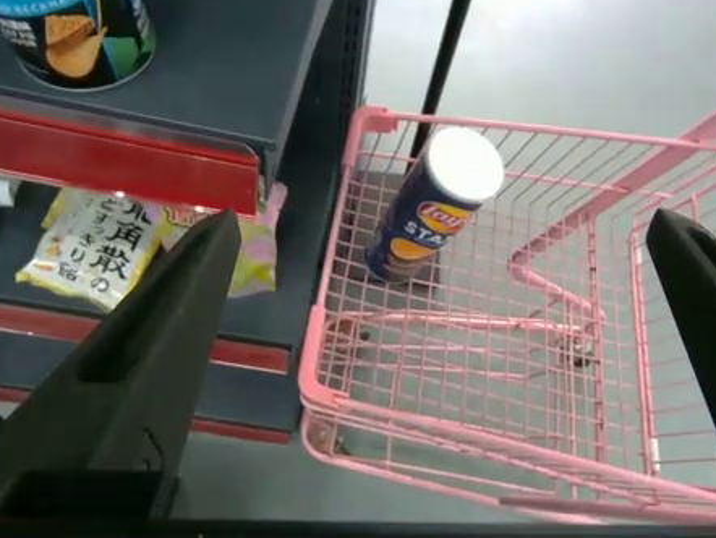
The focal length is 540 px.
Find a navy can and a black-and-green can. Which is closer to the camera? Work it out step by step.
Navy can: pixel (454, 180), depth ~ 43.4 cm
Black-and-green can: pixel (62, 0), depth ~ 22.5 cm
Compare the depths: 22.5 < 43.4
Closer to the camera: black-and-green can
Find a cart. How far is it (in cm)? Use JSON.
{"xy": [501, 391], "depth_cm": 119.9}
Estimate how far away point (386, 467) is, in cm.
103.5
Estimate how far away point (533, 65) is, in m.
1.666
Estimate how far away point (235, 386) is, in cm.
101.2
